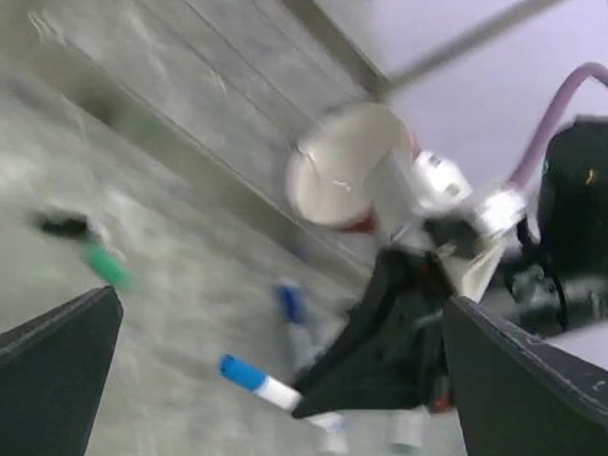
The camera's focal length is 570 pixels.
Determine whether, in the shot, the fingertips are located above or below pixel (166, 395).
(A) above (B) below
A

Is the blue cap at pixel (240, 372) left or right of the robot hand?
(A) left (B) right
A

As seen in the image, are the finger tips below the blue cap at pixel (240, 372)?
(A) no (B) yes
A

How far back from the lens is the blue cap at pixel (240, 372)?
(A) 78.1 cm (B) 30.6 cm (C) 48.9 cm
B

